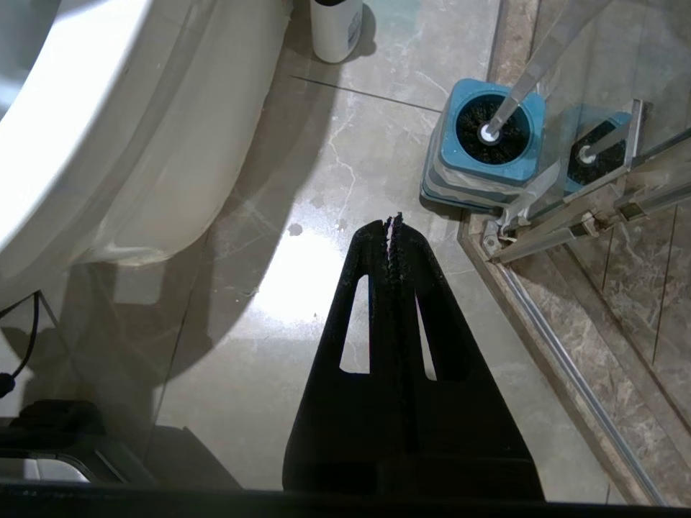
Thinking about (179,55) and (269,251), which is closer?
(179,55)

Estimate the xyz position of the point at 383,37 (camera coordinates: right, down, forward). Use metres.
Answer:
(0.049, -0.307, 0.645)

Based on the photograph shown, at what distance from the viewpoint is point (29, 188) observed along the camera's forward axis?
0.232 metres

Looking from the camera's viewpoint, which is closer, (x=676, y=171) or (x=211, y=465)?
(x=676, y=171)

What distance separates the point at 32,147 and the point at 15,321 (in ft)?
1.549

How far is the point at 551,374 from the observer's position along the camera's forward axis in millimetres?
575

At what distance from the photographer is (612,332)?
579 millimetres

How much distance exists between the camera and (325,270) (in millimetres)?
608

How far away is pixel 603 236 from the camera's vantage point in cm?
61.1

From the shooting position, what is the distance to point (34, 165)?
234 millimetres

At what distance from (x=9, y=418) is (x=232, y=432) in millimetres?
238

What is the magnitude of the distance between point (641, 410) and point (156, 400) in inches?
23.49

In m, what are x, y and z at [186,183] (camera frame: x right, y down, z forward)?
(-0.180, -0.084, 0.517)

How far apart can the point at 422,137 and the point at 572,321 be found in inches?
11.89

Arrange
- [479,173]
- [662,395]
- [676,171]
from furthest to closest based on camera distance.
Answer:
[662,395], [479,173], [676,171]

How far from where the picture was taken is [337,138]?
62.8cm

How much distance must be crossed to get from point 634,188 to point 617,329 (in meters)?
0.337

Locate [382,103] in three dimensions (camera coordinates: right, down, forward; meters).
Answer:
(0.047, -0.212, 0.636)

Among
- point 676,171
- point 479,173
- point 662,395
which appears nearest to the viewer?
point 676,171

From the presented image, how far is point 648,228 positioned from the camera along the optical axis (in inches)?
24.05

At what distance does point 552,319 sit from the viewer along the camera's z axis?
56.4cm

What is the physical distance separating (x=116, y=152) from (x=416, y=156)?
0.434 meters

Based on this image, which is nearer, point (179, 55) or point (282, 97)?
point (179, 55)
